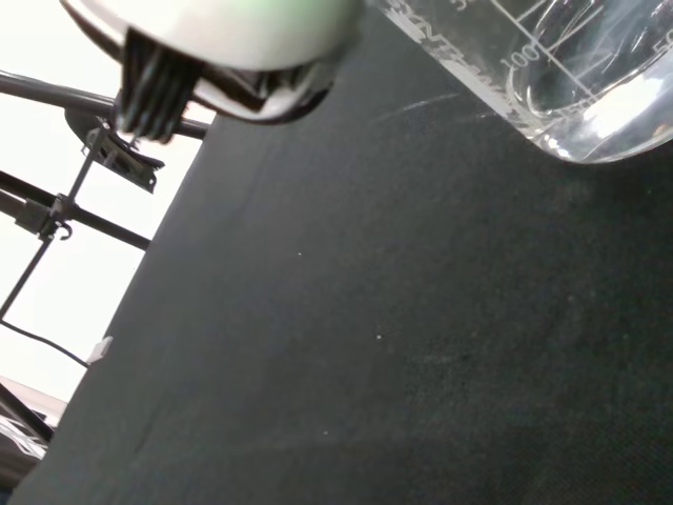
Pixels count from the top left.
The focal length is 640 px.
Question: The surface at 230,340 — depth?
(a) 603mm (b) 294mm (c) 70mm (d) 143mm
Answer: b

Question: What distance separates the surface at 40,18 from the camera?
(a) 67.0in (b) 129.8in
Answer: b

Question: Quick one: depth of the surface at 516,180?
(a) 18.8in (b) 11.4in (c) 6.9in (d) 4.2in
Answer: c

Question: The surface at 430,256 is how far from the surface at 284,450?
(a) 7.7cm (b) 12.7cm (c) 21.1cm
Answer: a

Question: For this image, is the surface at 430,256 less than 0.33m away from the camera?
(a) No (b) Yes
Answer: b

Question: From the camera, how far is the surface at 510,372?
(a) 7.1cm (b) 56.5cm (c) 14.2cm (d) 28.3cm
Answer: c

